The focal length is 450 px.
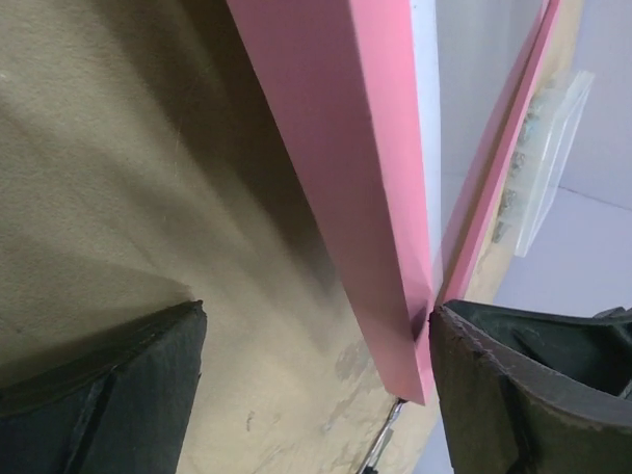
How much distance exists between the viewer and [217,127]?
132 millimetres

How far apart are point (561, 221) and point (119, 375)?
0.985m

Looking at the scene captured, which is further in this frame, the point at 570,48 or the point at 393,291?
the point at 570,48

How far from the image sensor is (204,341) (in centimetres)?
15.9

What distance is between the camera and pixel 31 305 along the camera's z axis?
105 millimetres

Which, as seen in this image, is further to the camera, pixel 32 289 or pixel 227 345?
pixel 227 345

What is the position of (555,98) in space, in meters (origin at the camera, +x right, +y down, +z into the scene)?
(0.258, -0.149, 0.465)

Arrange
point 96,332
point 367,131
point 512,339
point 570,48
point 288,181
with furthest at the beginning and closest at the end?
point 570,48 > point 512,339 > point 288,181 > point 96,332 > point 367,131

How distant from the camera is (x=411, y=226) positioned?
0.122m

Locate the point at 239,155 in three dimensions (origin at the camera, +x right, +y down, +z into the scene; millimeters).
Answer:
(-24, -26, 142)

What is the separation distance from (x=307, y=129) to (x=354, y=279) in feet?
0.196

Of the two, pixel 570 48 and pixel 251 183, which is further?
pixel 570 48

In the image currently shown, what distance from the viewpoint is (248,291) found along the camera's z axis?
0.173 metres

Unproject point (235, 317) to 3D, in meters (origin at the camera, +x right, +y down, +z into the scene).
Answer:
(-0.030, 0.031, 0.172)

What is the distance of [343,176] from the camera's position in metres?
0.107

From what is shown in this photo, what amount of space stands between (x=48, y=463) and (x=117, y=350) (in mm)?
34

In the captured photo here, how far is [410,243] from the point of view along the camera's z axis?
0.127m

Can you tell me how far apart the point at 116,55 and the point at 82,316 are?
0.212ft

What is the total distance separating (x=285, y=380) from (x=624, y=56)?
0.642 m

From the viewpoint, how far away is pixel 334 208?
0.389 feet

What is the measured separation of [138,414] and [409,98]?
0.092m

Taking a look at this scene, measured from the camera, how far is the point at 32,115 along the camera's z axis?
0.092 metres

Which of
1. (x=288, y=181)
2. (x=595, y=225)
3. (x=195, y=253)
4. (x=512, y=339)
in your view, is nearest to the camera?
(x=195, y=253)
